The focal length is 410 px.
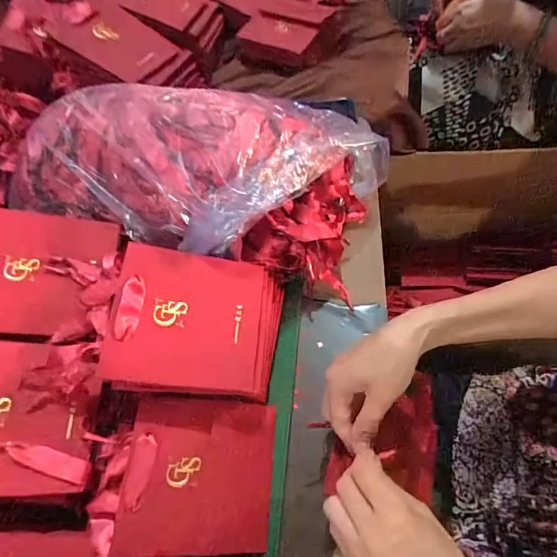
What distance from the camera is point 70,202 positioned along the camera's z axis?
1.751 feet

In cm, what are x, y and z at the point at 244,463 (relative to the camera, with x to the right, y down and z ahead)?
(-3.2, 19.1, 41.4)

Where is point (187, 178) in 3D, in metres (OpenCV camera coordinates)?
(-0.100, -0.112, 0.488)

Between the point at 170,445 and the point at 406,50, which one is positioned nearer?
the point at 170,445

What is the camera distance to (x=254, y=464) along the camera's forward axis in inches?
16.35

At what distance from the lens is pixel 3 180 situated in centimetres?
61.8

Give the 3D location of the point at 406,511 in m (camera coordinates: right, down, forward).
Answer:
(0.091, 0.165, 0.270)

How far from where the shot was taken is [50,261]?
482 mm

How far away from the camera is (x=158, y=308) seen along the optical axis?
41.8 cm

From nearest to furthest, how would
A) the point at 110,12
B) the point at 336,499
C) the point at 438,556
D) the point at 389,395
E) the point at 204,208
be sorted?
1. the point at 438,556
2. the point at 336,499
3. the point at 389,395
4. the point at 204,208
5. the point at 110,12

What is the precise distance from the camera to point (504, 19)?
663mm

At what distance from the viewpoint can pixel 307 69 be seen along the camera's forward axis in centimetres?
71.2

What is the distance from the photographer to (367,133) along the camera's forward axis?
509 millimetres

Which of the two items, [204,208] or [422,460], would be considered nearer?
[422,460]

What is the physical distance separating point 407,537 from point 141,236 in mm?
422

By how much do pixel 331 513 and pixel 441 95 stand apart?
78.8cm

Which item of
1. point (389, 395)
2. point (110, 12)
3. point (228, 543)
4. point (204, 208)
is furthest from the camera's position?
point (110, 12)

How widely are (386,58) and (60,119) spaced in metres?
0.573

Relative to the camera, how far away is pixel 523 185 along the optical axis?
0.767 m

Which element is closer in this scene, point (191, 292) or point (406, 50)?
point (191, 292)

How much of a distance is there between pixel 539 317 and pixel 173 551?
39.4 centimetres

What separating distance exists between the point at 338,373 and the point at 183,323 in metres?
0.164

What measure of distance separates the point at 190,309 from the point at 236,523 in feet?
0.697
